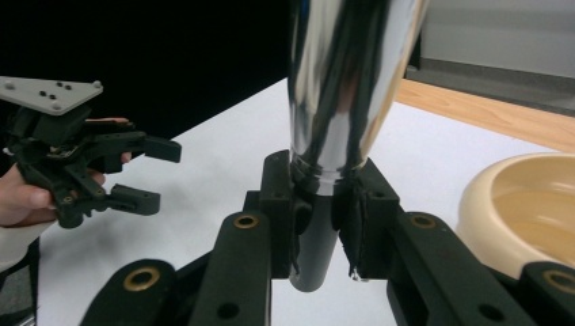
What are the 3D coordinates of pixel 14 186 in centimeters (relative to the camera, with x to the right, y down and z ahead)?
(-23.2, 2.0, 24.9)

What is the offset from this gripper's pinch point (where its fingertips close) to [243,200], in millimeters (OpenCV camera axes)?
(-61, 38, 240)

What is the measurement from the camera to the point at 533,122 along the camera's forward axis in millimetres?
365

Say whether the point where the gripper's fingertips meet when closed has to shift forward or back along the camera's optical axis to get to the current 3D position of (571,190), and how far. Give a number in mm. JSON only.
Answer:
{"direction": "forward", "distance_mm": 66}

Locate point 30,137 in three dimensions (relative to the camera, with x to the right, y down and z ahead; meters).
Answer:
(-0.222, -0.021, 0.253)

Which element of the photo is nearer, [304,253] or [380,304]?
[304,253]

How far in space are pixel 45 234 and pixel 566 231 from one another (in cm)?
54.0

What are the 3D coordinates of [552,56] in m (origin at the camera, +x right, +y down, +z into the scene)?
(1.181, -0.472, 1.304)

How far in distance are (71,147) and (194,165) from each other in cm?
18.1

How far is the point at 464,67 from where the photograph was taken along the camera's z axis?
1611mm

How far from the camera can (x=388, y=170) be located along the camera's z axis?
33.5cm

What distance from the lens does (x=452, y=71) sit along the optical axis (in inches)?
65.97

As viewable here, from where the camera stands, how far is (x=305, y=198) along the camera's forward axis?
0.09 m

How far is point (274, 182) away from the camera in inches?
3.36

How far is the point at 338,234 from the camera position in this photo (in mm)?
97

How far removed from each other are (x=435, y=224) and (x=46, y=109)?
0.29 metres

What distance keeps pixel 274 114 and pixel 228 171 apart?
0.14 metres

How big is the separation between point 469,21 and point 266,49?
1113 millimetres

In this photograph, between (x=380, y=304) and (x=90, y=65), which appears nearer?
(x=380, y=304)

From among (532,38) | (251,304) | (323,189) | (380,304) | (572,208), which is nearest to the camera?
(251,304)

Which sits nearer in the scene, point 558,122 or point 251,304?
point 251,304

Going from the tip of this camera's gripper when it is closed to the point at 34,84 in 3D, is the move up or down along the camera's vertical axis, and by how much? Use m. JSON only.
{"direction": "up", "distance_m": 0.072}

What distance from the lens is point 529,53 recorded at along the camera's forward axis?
1.36 meters

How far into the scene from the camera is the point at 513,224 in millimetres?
198

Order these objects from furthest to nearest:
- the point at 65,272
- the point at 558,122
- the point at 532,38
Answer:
the point at 532,38, the point at 558,122, the point at 65,272

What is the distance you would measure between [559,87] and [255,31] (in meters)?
1.40

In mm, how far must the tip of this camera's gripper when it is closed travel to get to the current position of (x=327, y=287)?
169
